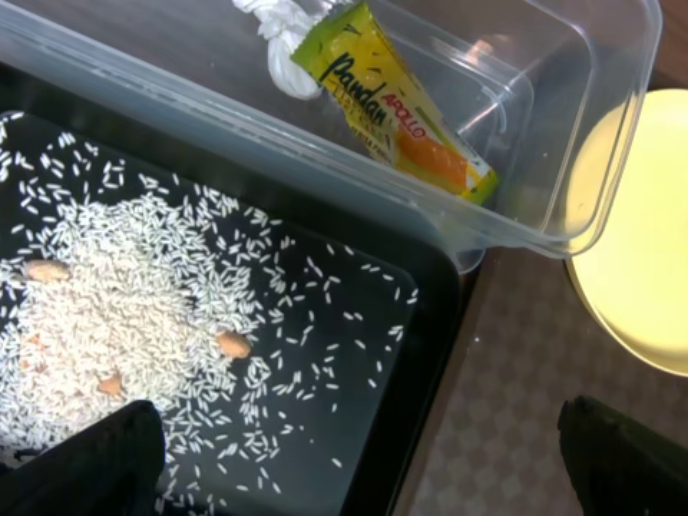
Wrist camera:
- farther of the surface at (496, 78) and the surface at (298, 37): surface at (496, 78)
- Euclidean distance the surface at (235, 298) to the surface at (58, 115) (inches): 5.2
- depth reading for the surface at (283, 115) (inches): 10.6
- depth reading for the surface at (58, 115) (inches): 9.6
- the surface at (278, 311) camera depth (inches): 10.2
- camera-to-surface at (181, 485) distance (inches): 9.6
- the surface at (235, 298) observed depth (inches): 10.1
